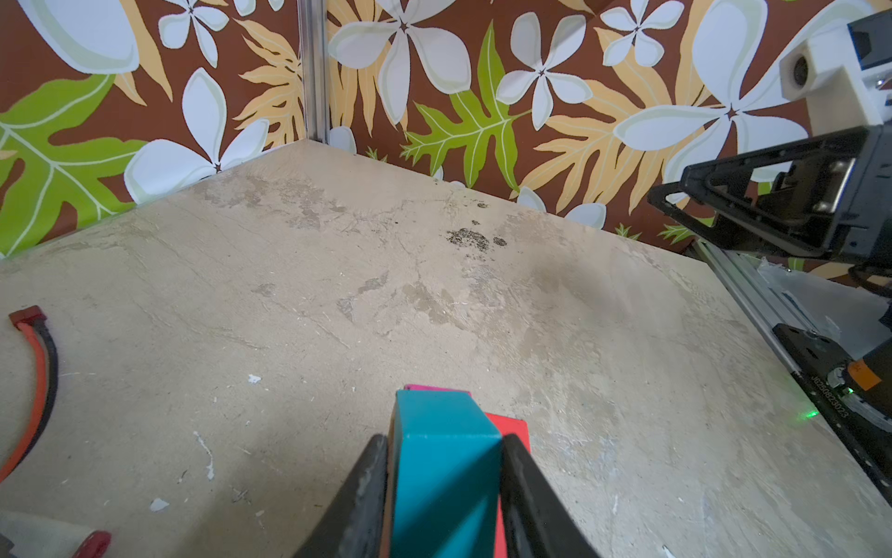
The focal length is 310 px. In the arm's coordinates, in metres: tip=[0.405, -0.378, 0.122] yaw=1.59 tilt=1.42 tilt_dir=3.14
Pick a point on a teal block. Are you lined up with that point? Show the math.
Teal block: pixel (447, 440)
Spot straight below the gripper: (441, 456)
Error right in the picture: about 0.000 m
Error up in the picture: about -0.002 m
Picture right, in the arm's axes = (cos(yaw), sin(yaw)) = (cos(1.59), sin(1.59)) = (-0.019, 1.000)
Picture up, in the arm's axes = (-sin(yaw), cos(yaw)) = (-1.000, -0.019)
Move = error right * picture right + error up * picture up = 0.000 * (-0.019, 1.000) + (-0.002) * (-1.000, -0.019) = (0.002, 0.000) m
Goal = tip + move = (0.405, -0.378) + (0.002, 0.000) = (0.407, -0.378) m
Distance to move = sqrt(0.002^2 + 0.000^2) = 0.002 m
Lined up (within 0.02 m)? 0.002 < 0.02, so yes
